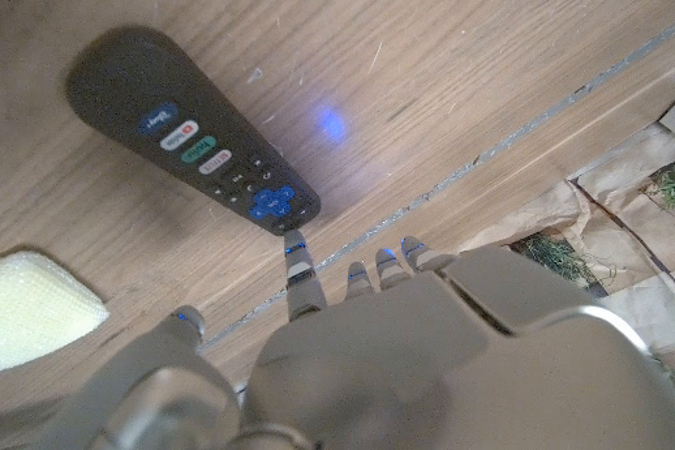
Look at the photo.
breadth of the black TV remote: 41 millimeters
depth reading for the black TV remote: 103 millimeters
